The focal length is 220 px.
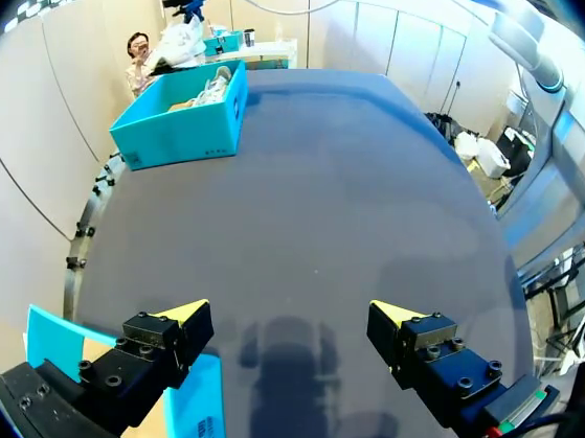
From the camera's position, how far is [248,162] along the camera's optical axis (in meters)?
0.469

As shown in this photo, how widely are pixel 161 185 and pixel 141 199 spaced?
57mm

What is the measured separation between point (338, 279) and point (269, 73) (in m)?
0.903

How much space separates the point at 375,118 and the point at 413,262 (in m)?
0.469

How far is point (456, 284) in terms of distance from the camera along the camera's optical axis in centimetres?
30.7

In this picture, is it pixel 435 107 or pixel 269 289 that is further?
pixel 435 107

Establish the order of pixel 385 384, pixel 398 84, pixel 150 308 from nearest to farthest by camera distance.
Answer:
pixel 385 384 < pixel 150 308 < pixel 398 84

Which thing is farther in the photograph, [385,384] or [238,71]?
[238,71]

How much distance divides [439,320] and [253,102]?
2.399ft

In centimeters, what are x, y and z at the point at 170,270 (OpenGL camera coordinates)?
(-20.5, -8.6, -32.4)

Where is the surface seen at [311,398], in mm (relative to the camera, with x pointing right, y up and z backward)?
(26, -239, -222)

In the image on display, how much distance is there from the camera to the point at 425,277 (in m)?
0.319

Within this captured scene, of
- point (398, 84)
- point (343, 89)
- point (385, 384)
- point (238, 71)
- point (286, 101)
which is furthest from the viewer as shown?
point (398, 84)

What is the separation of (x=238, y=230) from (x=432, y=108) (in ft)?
8.591

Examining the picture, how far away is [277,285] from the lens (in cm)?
31.7

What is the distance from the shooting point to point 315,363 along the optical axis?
25.2cm

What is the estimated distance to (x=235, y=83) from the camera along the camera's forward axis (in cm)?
46.3

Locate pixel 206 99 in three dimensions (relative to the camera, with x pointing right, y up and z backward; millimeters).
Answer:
(-220, 307, -479)

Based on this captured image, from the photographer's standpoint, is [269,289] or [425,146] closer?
[269,289]

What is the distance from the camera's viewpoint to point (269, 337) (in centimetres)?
27.3

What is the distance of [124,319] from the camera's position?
0.265m

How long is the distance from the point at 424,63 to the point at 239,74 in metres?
2.149

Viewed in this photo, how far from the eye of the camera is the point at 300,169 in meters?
0.454
